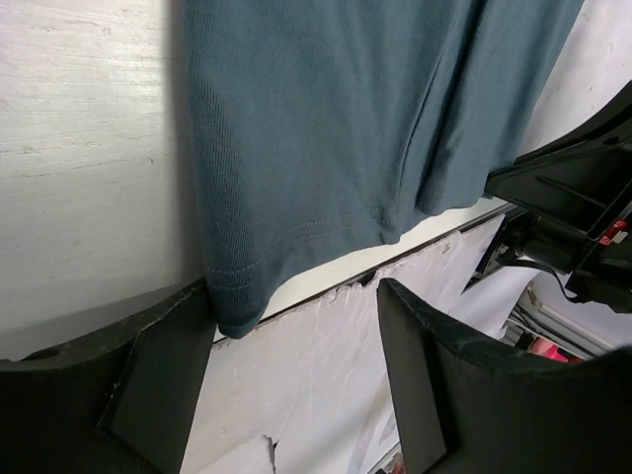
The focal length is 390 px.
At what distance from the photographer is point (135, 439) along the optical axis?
83mm

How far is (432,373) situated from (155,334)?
0.210 ft

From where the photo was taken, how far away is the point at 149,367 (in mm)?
89

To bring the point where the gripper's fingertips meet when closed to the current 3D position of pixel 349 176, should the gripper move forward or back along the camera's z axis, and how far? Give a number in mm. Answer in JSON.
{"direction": "forward", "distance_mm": 20}

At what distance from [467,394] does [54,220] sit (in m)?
0.105

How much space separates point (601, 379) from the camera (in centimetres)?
3.8

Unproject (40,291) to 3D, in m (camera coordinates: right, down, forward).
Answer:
(-0.075, 0.014, 0.108)

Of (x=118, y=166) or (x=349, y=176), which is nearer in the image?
(x=118, y=166)

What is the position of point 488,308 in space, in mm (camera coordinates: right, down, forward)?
(273, 103, 585)

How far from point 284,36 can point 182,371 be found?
10.4cm

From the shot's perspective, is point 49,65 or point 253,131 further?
point 253,131

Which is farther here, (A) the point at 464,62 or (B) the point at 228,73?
(A) the point at 464,62

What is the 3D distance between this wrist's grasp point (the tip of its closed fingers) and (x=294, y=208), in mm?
30

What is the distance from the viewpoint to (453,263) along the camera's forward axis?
34.1 cm

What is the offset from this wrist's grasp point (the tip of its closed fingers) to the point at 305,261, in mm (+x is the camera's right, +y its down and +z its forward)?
(4, -8, 24)

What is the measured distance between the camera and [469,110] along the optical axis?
0.654ft

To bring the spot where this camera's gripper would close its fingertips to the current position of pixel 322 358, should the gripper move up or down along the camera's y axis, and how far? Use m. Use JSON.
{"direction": "down", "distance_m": 0.061}

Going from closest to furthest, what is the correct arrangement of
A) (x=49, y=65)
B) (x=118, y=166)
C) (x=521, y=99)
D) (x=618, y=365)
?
1. (x=618, y=365)
2. (x=49, y=65)
3. (x=118, y=166)
4. (x=521, y=99)

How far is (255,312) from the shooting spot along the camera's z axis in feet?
0.479

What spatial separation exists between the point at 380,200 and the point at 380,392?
297 millimetres

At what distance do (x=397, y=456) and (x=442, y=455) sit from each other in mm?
753

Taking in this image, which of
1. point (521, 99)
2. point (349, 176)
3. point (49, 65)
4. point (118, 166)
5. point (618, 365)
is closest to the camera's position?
point (618, 365)

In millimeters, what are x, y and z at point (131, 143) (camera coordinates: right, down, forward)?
(-48, -26, 105)

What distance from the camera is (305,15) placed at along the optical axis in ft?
0.387

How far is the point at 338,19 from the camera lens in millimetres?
127

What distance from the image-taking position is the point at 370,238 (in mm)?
198
